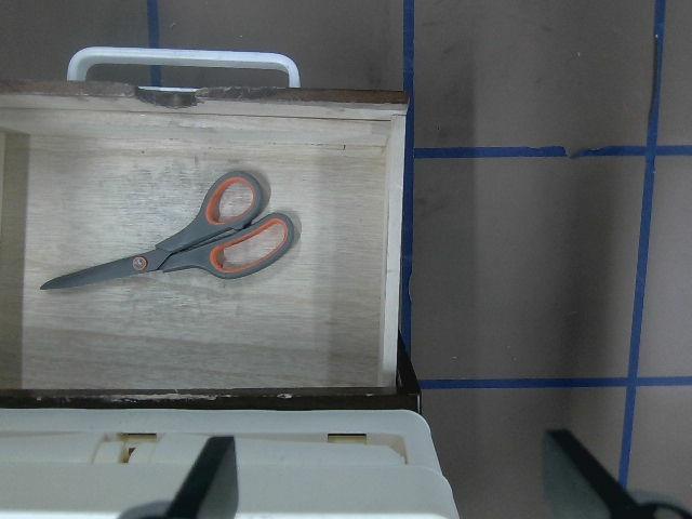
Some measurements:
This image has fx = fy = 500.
Point [307, 306] lies at roughly 38.3 cm from the camera.
From the viewpoint of this photo, point [558, 268] is 50.0 cm away.
As far as I can tell, point [32, 282] is 38.5 cm from the camera.
Measured from the camera, point [545, 68] is 47.0 cm away.
Point [481, 355] lies at roughly 51.4 cm from the camera.
